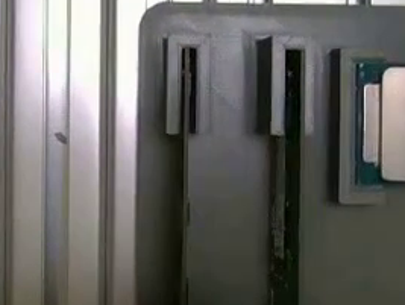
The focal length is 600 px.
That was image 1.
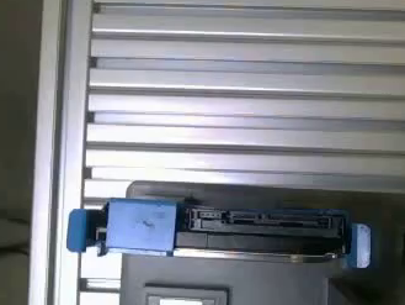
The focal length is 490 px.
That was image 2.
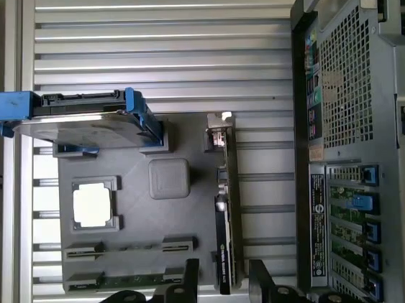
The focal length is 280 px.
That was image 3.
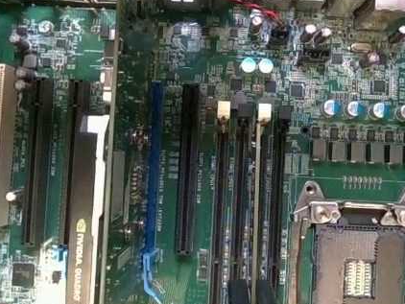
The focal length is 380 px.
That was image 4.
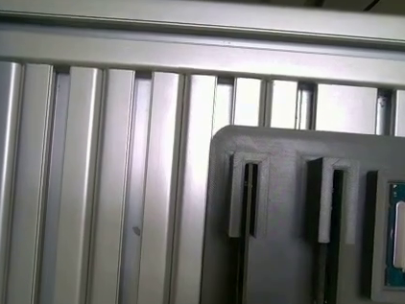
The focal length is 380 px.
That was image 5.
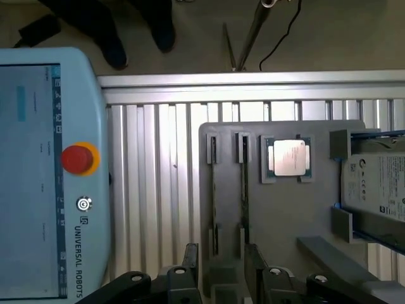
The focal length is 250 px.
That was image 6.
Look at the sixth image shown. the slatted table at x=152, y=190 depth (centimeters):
31.5
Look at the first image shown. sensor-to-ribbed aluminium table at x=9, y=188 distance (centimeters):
23.4
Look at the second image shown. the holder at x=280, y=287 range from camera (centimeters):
32.7
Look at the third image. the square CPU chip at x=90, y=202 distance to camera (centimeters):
32.4
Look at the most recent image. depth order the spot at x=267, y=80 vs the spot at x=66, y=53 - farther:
spot at x=267, y=80
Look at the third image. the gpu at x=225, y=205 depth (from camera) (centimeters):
26.6
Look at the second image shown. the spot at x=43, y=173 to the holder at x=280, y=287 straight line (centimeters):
18.8
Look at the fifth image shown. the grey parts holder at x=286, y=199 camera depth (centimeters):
17.2
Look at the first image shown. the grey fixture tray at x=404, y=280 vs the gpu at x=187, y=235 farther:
grey fixture tray
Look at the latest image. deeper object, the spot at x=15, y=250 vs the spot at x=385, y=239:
spot at x=15, y=250
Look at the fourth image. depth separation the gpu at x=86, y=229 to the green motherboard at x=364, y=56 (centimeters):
6.0
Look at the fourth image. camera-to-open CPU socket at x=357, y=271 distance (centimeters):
20.0
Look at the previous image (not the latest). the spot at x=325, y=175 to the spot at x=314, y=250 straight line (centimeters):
4.1
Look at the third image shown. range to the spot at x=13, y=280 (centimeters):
33.6
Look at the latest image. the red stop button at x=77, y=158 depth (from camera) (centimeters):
25.0
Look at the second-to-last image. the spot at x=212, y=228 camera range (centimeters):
17.3
